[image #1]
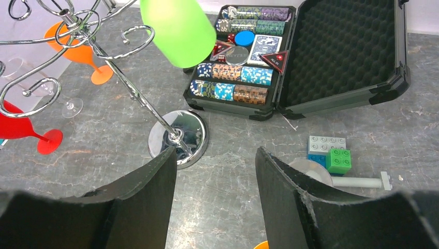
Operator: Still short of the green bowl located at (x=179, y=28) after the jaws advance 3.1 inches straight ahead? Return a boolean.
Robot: True
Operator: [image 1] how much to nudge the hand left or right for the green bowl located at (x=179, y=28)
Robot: Left: 1.9 inches
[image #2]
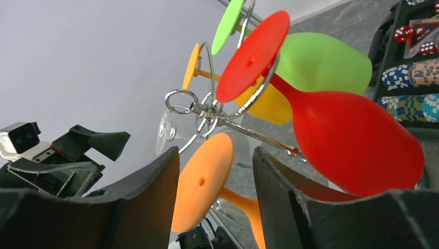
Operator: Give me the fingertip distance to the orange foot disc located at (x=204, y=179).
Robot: Around 1.0 inches
